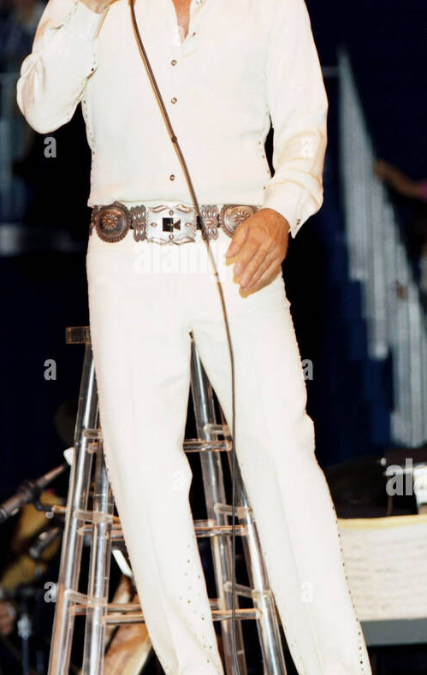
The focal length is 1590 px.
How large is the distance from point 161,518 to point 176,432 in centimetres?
18

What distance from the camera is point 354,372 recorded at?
28.5 feet

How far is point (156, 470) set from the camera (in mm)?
3181

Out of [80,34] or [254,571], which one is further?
[254,571]

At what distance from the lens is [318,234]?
9183 mm

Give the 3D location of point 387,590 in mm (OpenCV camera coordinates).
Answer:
(507, 740, 4691)

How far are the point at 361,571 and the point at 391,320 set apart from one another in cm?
375

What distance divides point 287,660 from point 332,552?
2.29 metres

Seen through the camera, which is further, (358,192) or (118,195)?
(358,192)

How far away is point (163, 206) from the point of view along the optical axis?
3.23m

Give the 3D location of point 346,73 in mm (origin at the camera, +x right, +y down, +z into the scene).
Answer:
(720, -1435, 8642)

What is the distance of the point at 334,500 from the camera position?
5.49 meters

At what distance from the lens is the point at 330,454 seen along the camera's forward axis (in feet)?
27.7

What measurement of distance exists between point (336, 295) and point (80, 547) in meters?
5.31

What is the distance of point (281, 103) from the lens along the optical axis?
3288 millimetres

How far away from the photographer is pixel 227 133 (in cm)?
326

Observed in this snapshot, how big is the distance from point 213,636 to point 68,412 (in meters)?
2.42

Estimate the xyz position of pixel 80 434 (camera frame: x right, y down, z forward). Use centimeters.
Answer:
(-31, 22, 370)

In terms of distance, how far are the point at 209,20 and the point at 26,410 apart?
5798mm

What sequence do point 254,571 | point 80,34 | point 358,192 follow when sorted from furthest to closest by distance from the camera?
point 358,192
point 254,571
point 80,34

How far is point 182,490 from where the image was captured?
320 centimetres

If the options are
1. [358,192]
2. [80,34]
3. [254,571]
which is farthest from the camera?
[358,192]
